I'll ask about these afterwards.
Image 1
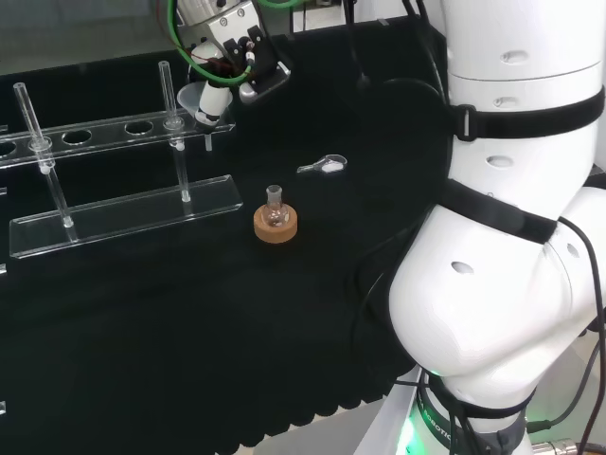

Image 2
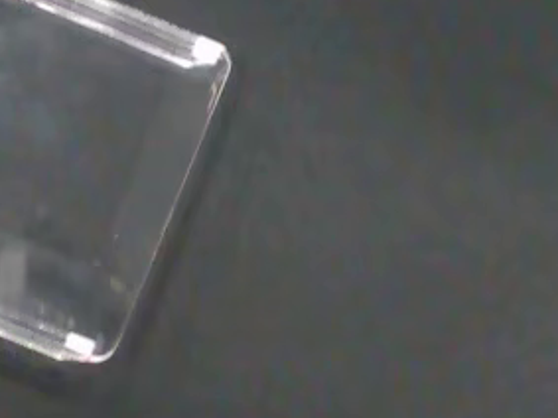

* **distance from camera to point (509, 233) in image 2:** 33.3 cm
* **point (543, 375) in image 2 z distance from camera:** 31.9 cm
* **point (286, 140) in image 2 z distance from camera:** 32.8 cm
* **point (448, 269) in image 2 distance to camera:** 32.5 cm
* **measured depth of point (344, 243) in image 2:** 32.0 cm
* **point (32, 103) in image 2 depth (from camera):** 31.3 cm
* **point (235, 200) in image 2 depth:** 31.7 cm
